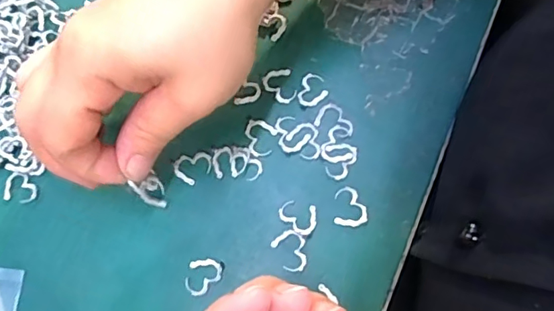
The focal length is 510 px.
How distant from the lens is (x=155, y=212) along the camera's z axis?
253 millimetres

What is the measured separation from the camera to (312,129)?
10.32 inches

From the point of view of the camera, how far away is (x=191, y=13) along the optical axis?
187 millimetres

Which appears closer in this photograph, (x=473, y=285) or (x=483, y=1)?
(x=473, y=285)

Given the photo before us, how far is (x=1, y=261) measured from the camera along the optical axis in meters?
0.249

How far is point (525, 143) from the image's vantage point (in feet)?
0.634

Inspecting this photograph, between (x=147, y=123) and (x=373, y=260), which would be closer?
(x=147, y=123)

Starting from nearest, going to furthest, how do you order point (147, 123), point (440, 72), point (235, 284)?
point (147, 123)
point (235, 284)
point (440, 72)

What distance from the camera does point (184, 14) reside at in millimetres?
186

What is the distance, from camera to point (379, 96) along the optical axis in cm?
26.8

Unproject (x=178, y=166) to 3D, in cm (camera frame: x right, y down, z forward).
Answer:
(-5.0, 0.6, 25.9)

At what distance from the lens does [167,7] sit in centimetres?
18.7

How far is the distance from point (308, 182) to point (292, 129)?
0.097 ft

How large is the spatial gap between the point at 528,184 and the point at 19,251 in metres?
0.230

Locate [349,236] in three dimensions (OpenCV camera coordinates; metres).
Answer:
(0.035, 0.039, 0.246)

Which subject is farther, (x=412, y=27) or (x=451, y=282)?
(x=412, y=27)

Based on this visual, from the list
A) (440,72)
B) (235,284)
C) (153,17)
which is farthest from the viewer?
(440,72)

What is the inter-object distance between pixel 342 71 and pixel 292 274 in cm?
10.9

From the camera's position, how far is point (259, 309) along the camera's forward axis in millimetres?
180

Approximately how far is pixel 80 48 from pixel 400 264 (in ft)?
0.549

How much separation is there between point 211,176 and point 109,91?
0.255ft

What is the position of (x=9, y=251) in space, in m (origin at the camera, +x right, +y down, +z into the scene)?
(-0.131, 0.047, 0.251)

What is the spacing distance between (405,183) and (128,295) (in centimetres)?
14.4
